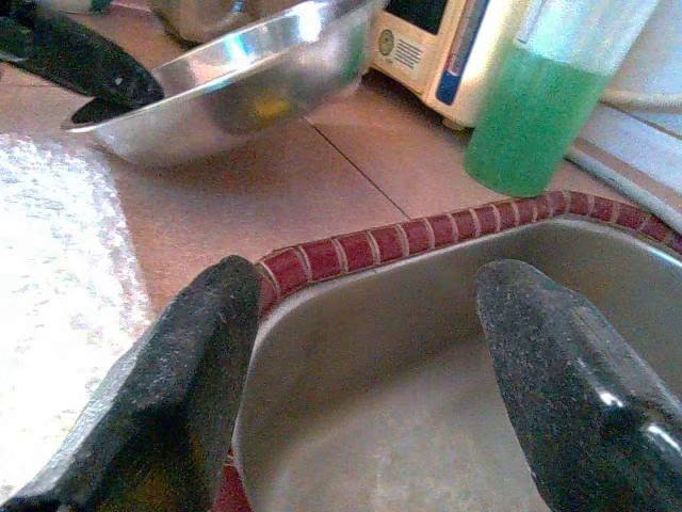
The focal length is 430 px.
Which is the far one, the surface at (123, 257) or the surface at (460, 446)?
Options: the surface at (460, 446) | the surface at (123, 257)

the surface at (460, 446)

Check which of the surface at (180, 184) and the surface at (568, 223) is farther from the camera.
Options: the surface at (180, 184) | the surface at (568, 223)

the surface at (568, 223)

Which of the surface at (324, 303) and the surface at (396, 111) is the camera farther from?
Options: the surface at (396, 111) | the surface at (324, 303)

the surface at (396, 111)

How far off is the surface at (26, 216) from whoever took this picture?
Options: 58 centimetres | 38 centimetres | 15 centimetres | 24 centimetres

15 centimetres

